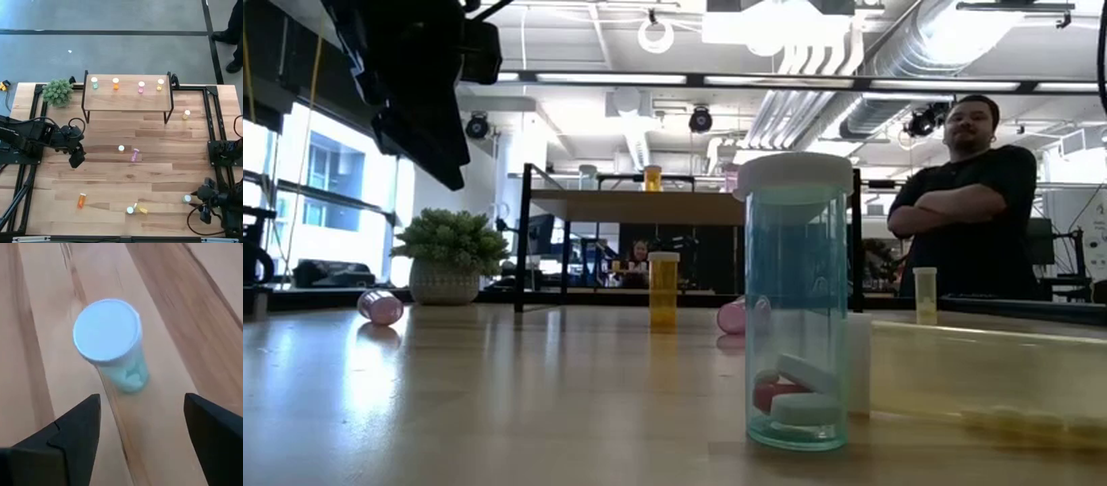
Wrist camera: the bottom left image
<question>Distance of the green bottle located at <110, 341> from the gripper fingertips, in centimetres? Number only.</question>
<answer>4</answer>
